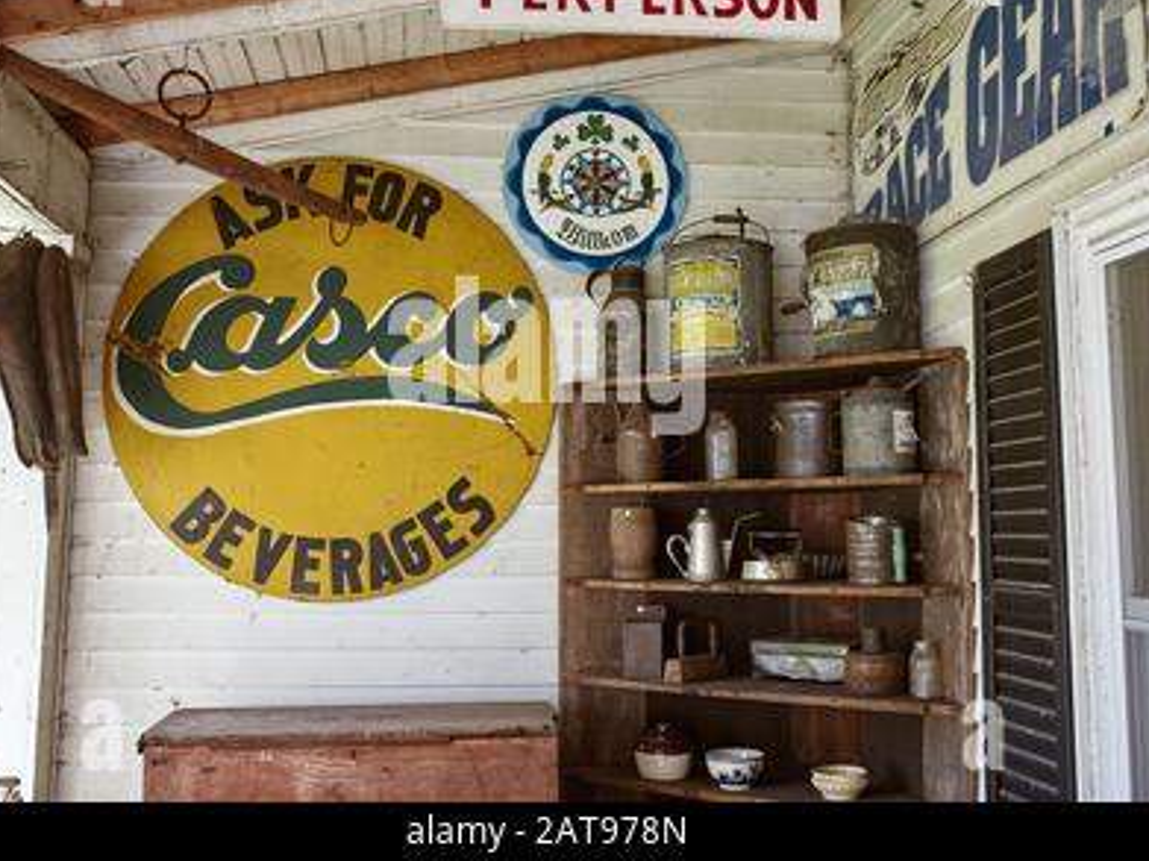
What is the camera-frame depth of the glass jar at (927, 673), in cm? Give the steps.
Edge pixels: (924, 638), (925, 700)
Actual size across the line of sight ≈ 17.1 cm
Size in the image = √((925 − 924)² + (700 − 638)²) = 62 px
Focal length ≈ 1190 px
Distance = focal length × actual size / size in the image = 1190 × 17.1 / 62 = 328.2 cm
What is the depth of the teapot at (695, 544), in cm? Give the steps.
Edge pixels: (699, 507), (699, 583)
Actual size across the line of sight ≈ 23.2 cm
Size in the image = 583 − 507 = 76 px
Distance = focal length × actual size / size in the image = 1190 × 23.2 / 76 = 363.3 cm
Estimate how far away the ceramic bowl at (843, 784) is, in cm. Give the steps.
Edge pixels: (810, 782), (870, 782)
Actual size across the line of sight ≈ 17.0 cm
Size in the image = 870 − 810 = 60 px
Distance = focal length × actual size / size in the image = 1190 × 17.0 / 60 = 337.2 cm
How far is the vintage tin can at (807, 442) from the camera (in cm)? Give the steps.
Edge pixels: (804, 395), (804, 478)
Actual size across the line of sight ≈ 24.7 cm
Size in the image = 478 − 395 = 83 px
Distance = focal length × actual size / size in the image = 1190 × 24.7 / 83 = 354.1 cm
